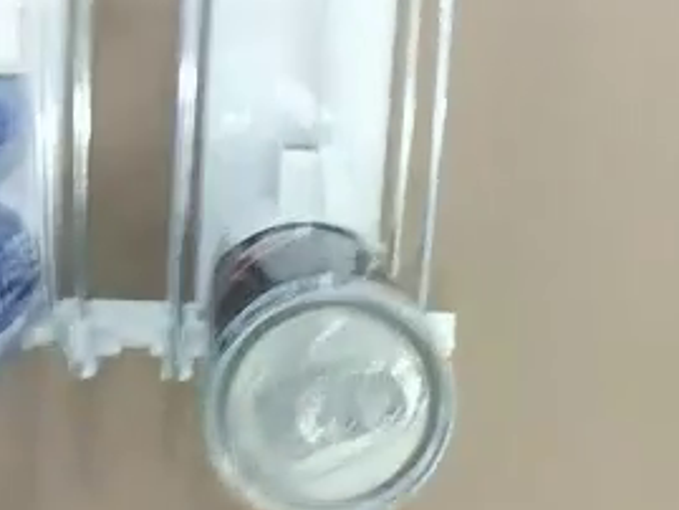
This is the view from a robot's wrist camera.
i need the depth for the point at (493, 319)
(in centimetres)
roughly 35.0 cm

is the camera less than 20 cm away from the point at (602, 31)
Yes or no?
no

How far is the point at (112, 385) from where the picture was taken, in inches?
roughly 13.3 in

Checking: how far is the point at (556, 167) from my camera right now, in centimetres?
roughly 34.3 cm

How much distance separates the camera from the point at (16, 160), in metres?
roughly 0.305 m

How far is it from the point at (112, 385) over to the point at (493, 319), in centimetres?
roughly 14.9 cm

